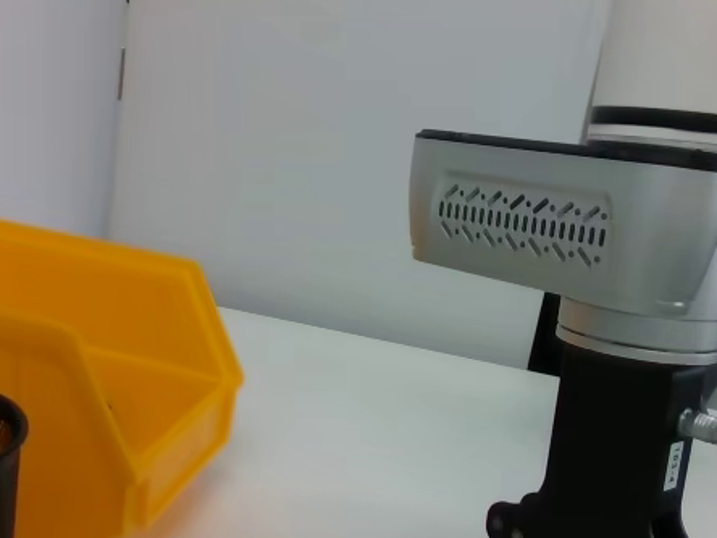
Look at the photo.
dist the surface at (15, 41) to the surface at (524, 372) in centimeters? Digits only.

46

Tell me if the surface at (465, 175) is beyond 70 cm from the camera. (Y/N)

N

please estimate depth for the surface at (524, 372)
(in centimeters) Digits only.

81

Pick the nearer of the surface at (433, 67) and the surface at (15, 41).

surface at (15, 41)

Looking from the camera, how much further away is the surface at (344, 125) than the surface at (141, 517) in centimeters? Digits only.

41

